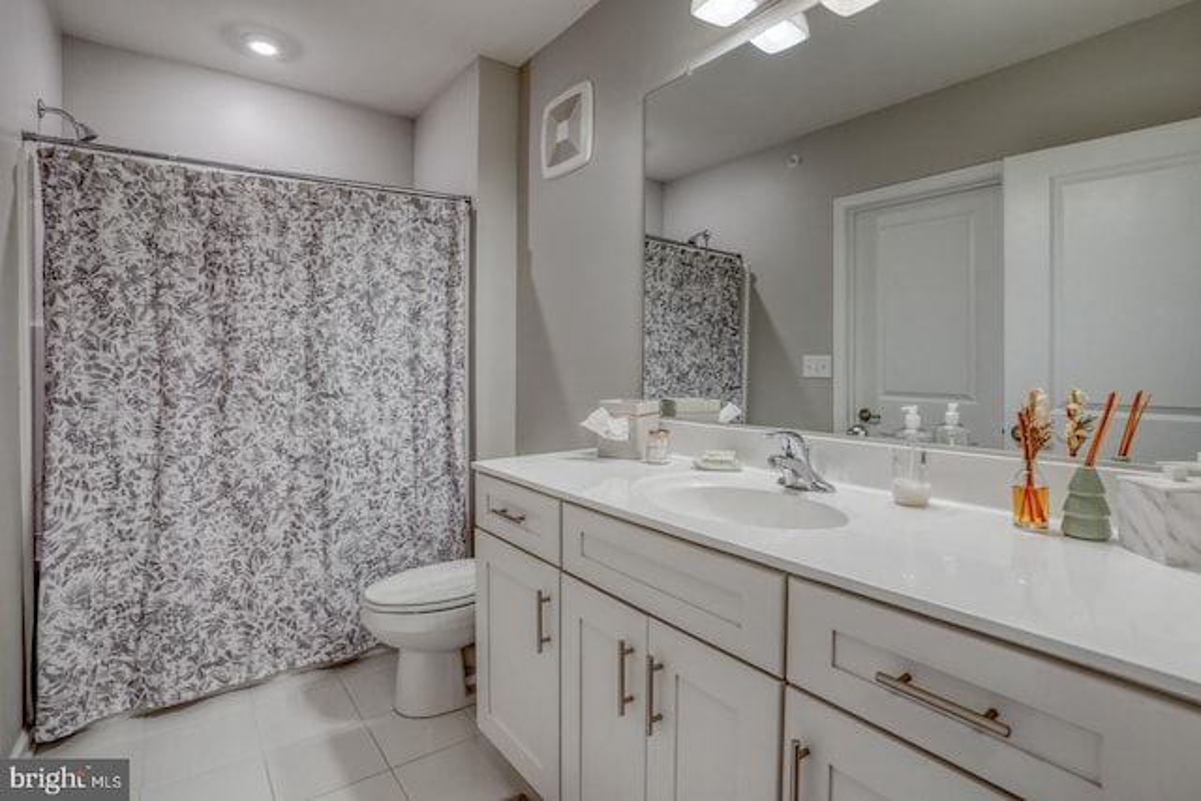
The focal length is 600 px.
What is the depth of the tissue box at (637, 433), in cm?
180.4
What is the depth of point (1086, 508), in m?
0.975
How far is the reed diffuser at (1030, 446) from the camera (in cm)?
106.2
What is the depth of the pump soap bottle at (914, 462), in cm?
122.5
